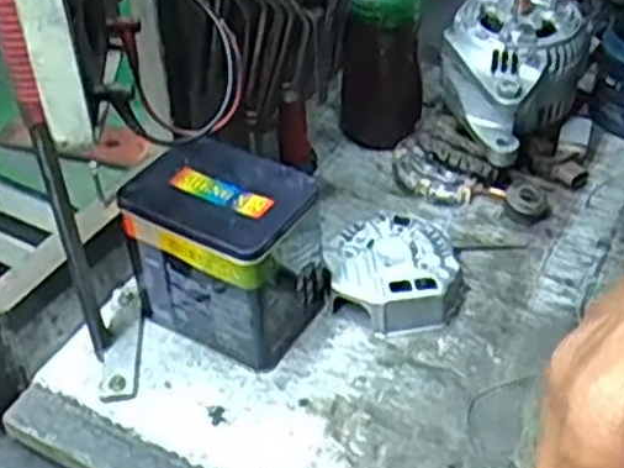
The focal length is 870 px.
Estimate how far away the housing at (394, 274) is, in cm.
70.8
